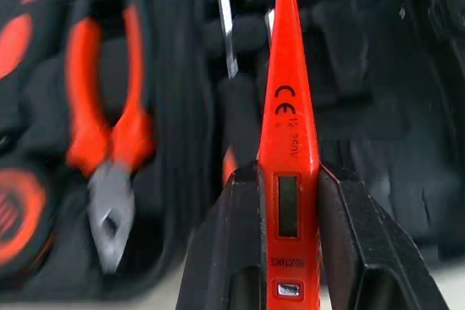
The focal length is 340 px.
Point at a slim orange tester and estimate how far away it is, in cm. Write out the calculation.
Location: (284, 171)
Edge pixels: (258, 168), (318, 167)
Apparent span = sqrt((318 - 258)^2 + (168 - 167)^2) = 60 px
Real span: about 1.6 cm
Distance = focal length * real span / apparent span = 340 * 1.6 / 60 = 9.1 cm
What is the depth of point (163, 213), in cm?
15.3
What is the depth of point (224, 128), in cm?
16.5
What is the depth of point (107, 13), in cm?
19.7
